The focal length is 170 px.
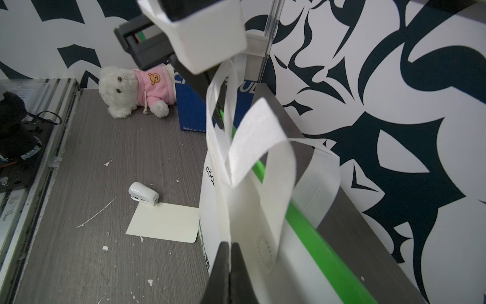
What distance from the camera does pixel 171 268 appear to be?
312 millimetres

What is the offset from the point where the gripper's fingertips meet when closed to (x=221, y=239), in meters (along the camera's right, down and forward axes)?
(-0.009, 0.005, 0.023)

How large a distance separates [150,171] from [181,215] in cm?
13.8

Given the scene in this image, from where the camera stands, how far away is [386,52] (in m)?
0.375

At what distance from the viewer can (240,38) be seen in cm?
7.8

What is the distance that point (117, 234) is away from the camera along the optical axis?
332 millimetres

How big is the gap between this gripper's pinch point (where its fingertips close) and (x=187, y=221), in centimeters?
30.1

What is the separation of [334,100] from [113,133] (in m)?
0.638

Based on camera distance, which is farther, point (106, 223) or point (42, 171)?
point (42, 171)

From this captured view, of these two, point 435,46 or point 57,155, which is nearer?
point 435,46

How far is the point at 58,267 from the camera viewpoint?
0.290 meters

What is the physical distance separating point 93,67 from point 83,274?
0.601 m

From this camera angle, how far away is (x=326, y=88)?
1.696 feet

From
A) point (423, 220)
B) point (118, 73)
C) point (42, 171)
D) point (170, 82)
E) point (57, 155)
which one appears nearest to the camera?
point (423, 220)

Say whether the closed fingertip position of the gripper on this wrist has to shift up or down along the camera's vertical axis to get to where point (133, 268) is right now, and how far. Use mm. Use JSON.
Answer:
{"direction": "down", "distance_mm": 141}

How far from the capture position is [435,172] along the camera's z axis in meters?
0.329

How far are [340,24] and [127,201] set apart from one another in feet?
2.198

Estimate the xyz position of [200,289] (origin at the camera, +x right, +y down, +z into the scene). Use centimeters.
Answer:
(-5.9, 22.4, 30.1)

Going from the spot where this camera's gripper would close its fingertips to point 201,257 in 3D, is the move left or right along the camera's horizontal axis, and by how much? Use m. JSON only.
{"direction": "left", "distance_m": 0.064}

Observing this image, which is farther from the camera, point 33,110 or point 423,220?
point 33,110

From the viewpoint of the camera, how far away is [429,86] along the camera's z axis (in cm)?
32.3

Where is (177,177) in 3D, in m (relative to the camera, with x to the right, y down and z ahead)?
(-0.139, 0.057, 0.425)

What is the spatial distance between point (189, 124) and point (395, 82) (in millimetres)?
501

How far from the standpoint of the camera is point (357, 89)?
44.0 centimetres

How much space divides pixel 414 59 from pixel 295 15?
1.267 ft

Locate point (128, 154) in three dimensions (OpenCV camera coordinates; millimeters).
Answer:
(-275, 4, 442)

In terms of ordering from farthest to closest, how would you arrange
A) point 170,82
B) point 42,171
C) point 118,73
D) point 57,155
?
point 170,82 > point 118,73 > point 57,155 > point 42,171
